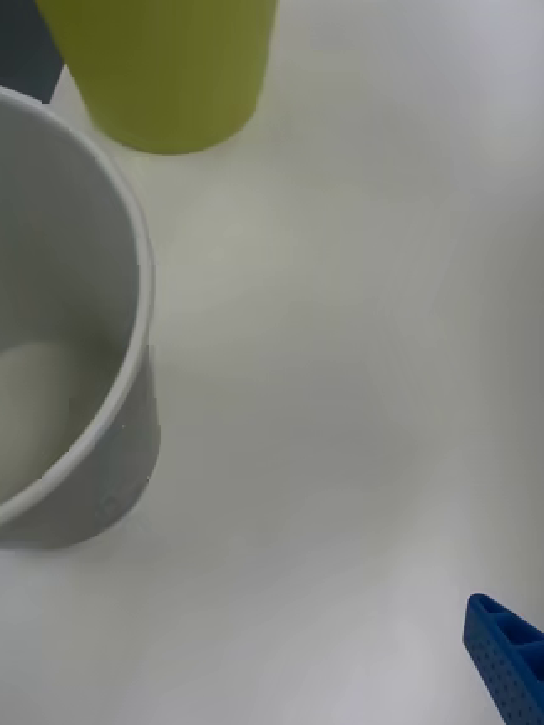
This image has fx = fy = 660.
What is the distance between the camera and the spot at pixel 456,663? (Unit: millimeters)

About 423 millimeters

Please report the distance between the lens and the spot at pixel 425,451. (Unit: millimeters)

About 477 millimeters

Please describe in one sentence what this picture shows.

The picture shows a close view of a white surface with an open white container at the left, a yellow-green container near the top, a dark object in the upper left corner and a blue perforated piece, probably a gripper finger, in the lower right corner.

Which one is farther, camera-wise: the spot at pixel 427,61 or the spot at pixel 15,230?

The spot at pixel 427,61

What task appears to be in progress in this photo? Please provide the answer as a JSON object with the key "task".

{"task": "unclear; possibly handling or positioning cups on a white surface"}

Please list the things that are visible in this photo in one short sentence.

A white cup-like container, a yellow-green cup-like container, part of a dark grey object and part of a blue textured piece are visible on or above a white surface.

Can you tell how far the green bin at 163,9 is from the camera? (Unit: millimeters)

About 412 millimeters

